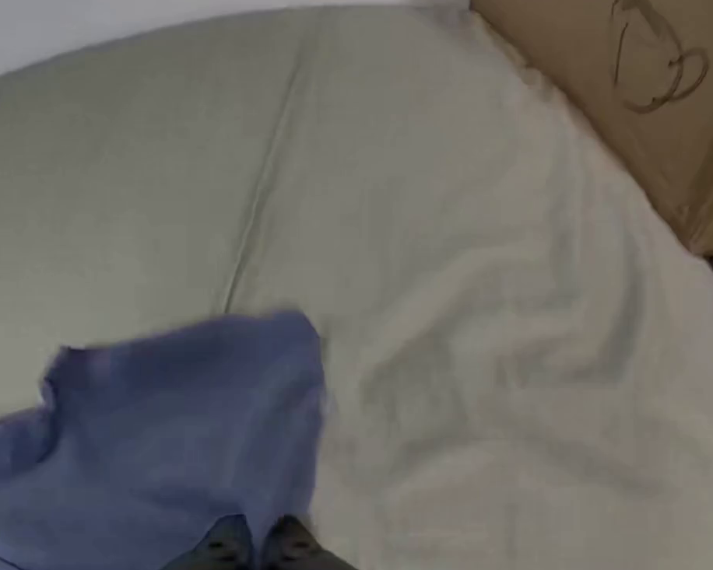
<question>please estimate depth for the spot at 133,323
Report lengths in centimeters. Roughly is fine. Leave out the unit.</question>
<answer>25</answer>
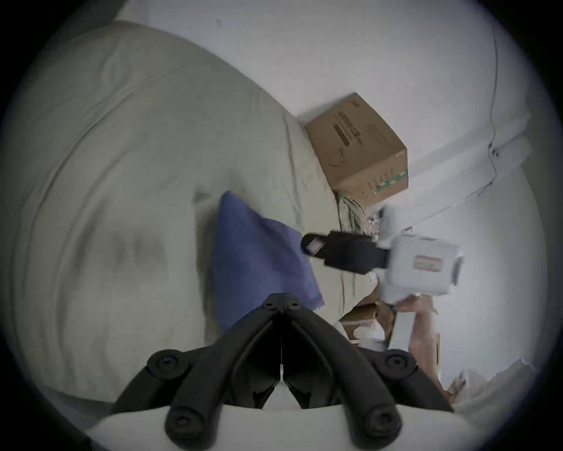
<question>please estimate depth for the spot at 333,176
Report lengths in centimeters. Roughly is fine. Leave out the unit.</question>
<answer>90</answer>
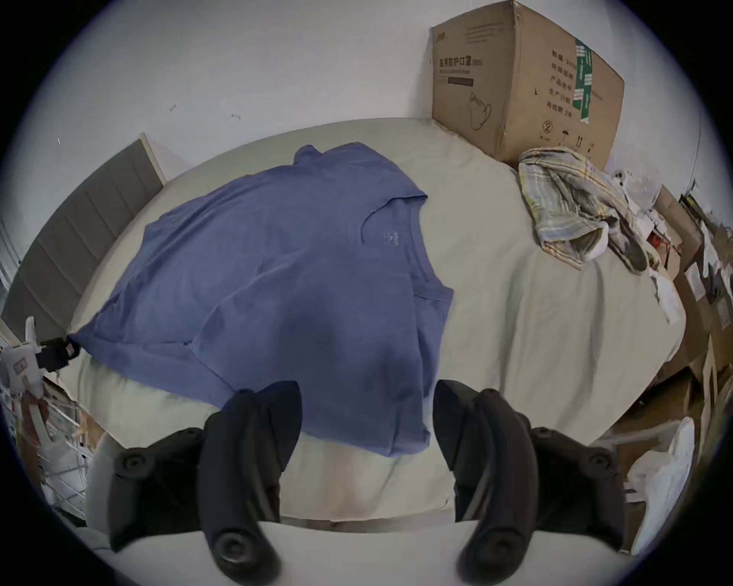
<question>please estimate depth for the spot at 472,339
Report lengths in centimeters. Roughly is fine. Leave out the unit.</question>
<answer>18</answer>
